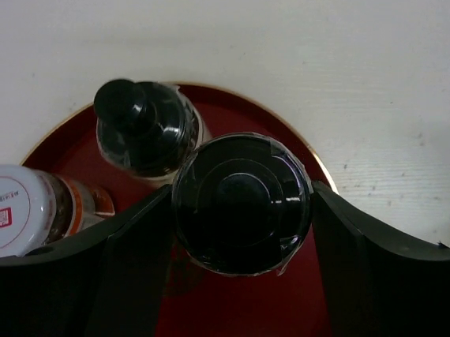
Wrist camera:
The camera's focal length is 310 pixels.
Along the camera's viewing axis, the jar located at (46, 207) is 187 millimetres out.
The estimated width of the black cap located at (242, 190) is 54 millimetres.
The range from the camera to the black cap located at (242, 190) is 118 millimetres.
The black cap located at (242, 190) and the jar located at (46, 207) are 141 millimetres apart.
